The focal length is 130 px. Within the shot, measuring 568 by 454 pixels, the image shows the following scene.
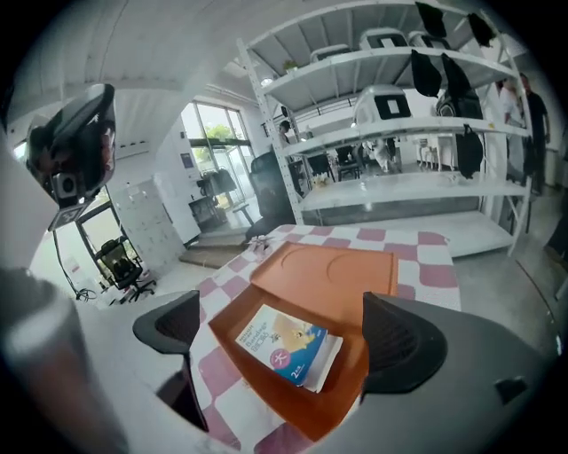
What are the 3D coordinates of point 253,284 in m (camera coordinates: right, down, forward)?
(-0.058, 0.113, 0.251)

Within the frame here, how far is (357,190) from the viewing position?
82.6 cm

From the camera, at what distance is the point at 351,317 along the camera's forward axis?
0.137m

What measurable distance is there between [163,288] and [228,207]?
3141 millimetres

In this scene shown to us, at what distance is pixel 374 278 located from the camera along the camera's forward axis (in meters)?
0.172

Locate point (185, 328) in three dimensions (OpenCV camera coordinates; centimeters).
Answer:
(-7.4, 7.7, 7.4)

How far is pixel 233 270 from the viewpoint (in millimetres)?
432

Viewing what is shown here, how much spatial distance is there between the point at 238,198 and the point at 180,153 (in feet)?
8.215

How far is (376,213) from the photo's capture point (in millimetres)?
1292

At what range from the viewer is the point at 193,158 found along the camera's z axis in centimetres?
314.8

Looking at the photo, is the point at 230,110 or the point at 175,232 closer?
the point at 175,232

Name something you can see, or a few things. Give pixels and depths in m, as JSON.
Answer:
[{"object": "package", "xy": [288, 348], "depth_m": 0.154}]

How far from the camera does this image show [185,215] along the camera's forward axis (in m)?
2.635

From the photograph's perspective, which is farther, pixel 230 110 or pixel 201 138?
pixel 230 110

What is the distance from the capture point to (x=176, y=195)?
8.534ft

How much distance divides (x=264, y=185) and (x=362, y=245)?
132.8 centimetres

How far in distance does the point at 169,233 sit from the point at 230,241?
1594 millimetres

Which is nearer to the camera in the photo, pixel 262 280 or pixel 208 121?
pixel 262 280
